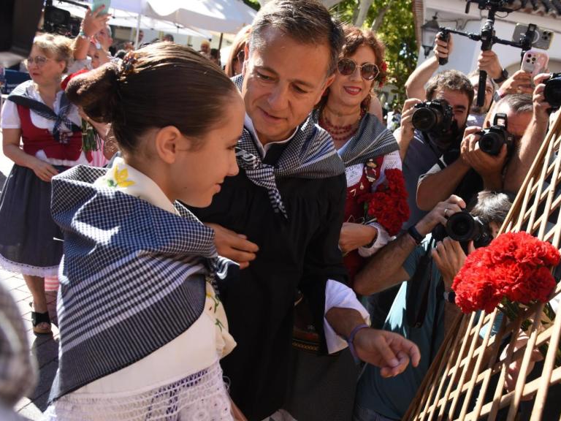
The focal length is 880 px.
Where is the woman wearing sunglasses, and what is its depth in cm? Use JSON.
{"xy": [34, 171], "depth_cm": 398.2}
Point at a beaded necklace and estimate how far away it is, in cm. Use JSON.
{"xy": [340, 129], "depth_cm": 313.7}
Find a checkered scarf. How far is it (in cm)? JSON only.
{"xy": [122, 275], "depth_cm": 184.4}
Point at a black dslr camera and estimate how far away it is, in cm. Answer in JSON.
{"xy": [463, 230], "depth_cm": 268.2}
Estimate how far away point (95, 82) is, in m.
1.976
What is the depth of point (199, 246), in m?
1.941
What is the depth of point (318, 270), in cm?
241.8
